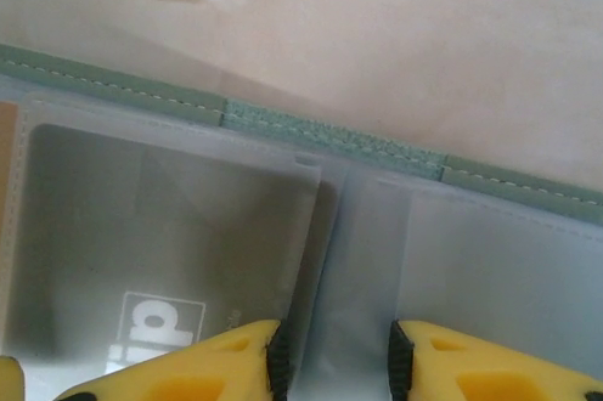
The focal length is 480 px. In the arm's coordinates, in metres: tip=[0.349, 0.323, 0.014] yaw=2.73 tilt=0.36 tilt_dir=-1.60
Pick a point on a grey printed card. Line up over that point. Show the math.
Grey printed card: at (158, 231)
Where the gripper would land: (342, 342)
Error right in the picture ≈ -0.034 m
Error up in the picture ≈ 0.022 m
Picture right, in the arm's axes = (cos(yaw), sin(yaw)) = (cos(2.73), sin(2.73)) = (-0.916, 0.400)
Picture up, in the arm's axes = (-sin(yaw), cos(yaw)) = (-0.400, -0.916)
Move = error right × picture right + error up × picture up = -0.034 × (-0.916, 0.400) + 0.022 × (-0.400, -0.916) = (0.022, -0.034) m
Goal = tip + move = (0.349, 0.323) + (0.022, -0.034) = (0.371, 0.289) m
Distance to move = √(0.022² + (-0.034)²) = 0.040 m
Already lined up (within 0.02 m)? 0.040 ≥ 0.02, so no
